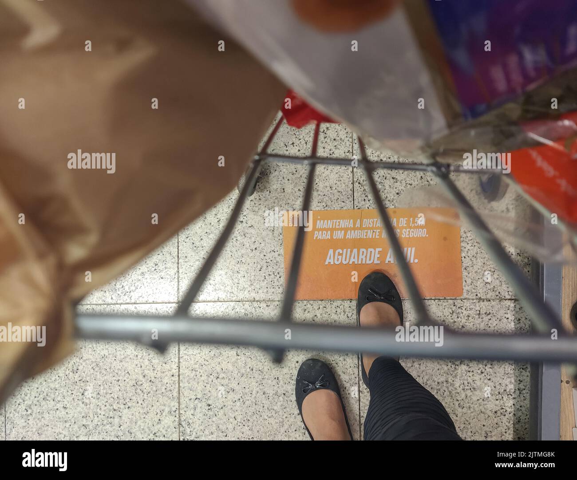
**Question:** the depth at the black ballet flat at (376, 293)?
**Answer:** 93.5 centimetres

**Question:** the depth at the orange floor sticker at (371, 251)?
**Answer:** 96.5 centimetres

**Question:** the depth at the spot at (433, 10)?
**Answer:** 31.2 centimetres

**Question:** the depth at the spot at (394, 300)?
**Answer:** 94.9 centimetres

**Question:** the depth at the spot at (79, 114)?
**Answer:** 32.3 centimetres

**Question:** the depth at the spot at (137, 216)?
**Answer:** 34.9 centimetres

